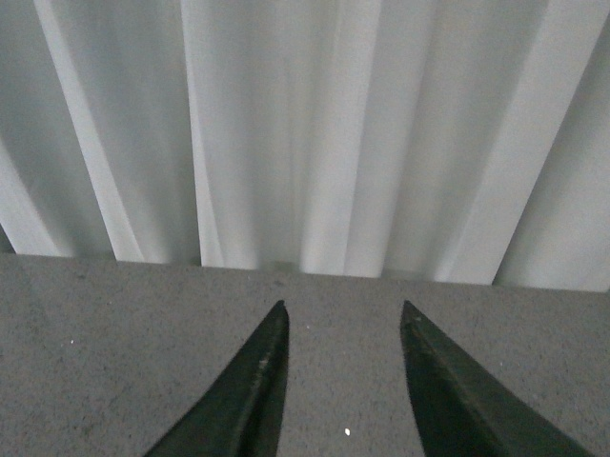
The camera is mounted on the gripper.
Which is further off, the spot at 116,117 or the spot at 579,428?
spot at 116,117
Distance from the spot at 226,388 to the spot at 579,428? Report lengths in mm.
453
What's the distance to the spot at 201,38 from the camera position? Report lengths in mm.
372
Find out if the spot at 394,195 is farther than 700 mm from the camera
nope
